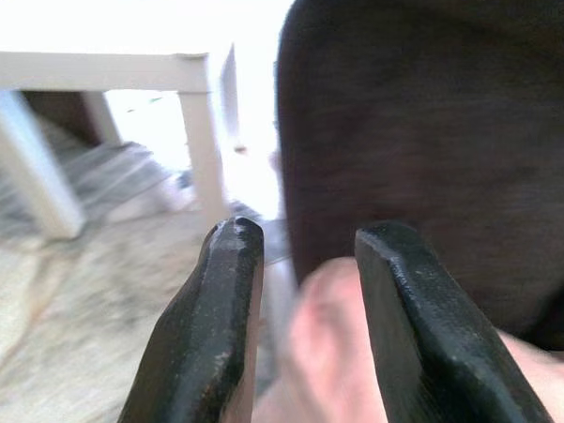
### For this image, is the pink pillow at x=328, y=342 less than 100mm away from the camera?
no

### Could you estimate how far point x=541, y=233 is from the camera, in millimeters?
about 228mm

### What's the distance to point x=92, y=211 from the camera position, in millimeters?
about 743mm

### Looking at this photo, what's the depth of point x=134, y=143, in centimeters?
about 88.8cm

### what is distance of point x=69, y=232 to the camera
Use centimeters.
about 67.7cm

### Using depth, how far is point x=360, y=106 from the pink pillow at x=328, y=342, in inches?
about 5.5in

